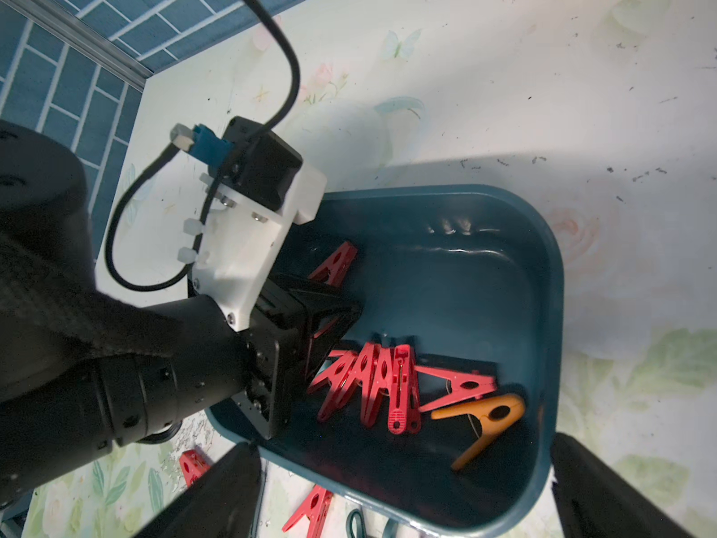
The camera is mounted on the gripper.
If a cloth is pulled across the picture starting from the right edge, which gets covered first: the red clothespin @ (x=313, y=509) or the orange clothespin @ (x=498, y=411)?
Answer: The orange clothespin.
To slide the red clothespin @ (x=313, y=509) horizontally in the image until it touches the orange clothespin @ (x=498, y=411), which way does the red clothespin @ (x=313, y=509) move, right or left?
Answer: Right.
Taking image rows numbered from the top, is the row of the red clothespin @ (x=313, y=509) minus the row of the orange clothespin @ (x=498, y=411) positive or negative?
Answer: Positive.
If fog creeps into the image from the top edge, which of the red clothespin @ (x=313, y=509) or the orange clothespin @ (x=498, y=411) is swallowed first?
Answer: The orange clothespin.
